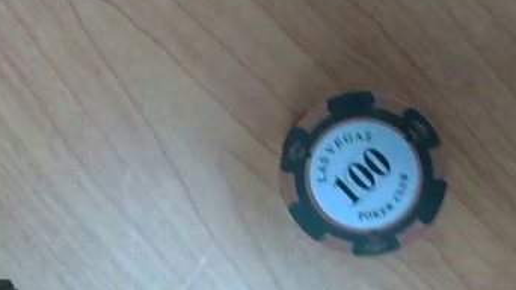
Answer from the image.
What's the minimum gripper opening that fits around the chip at x=361, y=185? It's about 0.038 m across.
Checking: how far is the chip at x=361, y=185 from my camera right now? Maybe 0.141 m.
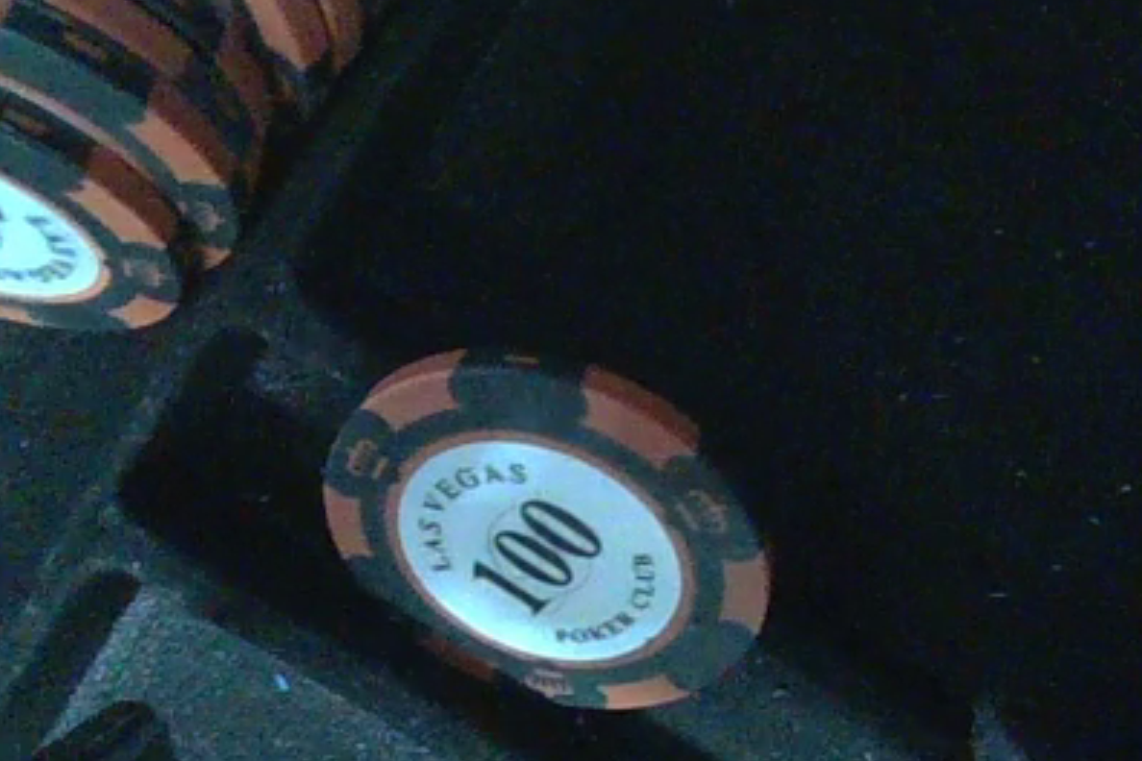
Checking: how far is the chip at x=520, y=500 from my camera right now? Maybe 0.095 m.
